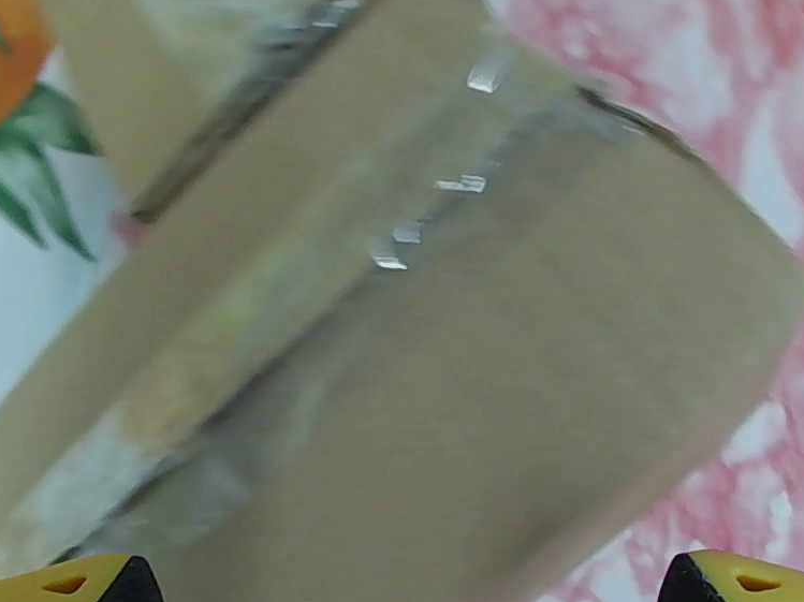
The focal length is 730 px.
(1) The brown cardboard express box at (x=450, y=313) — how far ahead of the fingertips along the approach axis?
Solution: 0.064 meters
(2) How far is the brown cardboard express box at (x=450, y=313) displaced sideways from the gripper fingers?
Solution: right by 0.017 meters
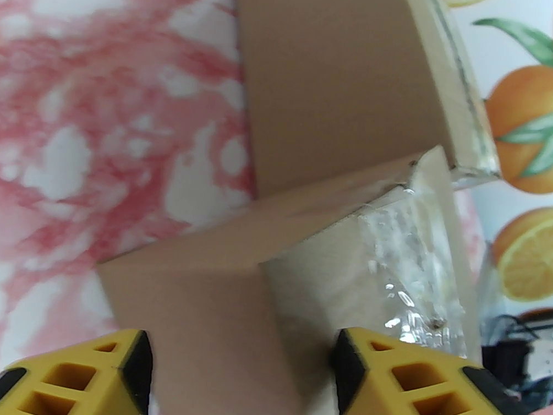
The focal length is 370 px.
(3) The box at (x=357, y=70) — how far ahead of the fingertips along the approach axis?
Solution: 0.164 meters
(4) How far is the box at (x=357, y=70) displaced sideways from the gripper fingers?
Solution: right by 0.087 meters
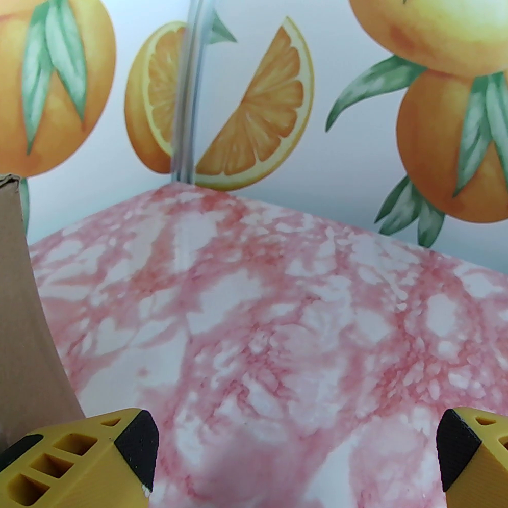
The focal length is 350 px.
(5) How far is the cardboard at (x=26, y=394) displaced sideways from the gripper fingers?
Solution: left by 0.100 meters
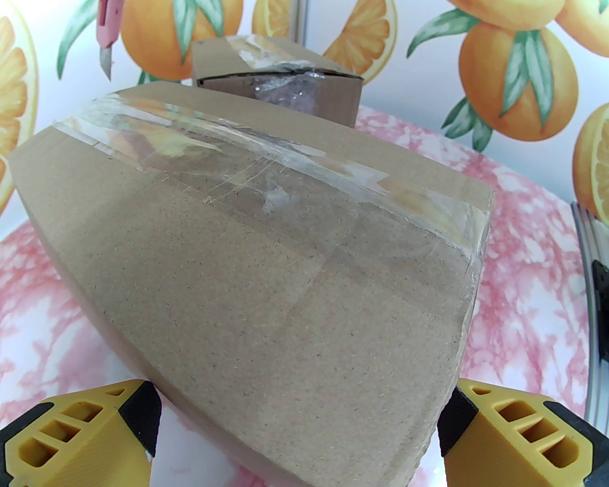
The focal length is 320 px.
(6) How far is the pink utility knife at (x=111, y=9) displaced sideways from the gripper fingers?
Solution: left by 0.093 meters
